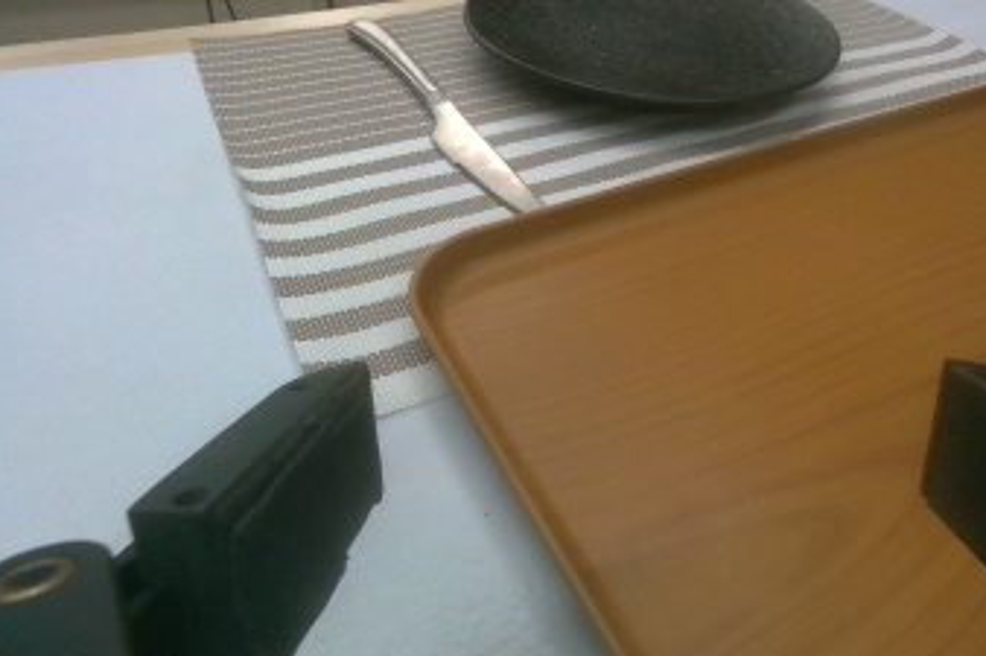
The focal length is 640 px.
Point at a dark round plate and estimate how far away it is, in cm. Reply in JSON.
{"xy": [663, 51], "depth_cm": 34.8}
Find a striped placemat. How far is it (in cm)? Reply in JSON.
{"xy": [360, 196], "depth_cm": 25.7}
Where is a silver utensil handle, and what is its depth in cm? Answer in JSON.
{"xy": [369, 33], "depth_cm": 36.2}
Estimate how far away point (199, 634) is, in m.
0.061
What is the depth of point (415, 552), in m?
0.157
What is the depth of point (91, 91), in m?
0.302
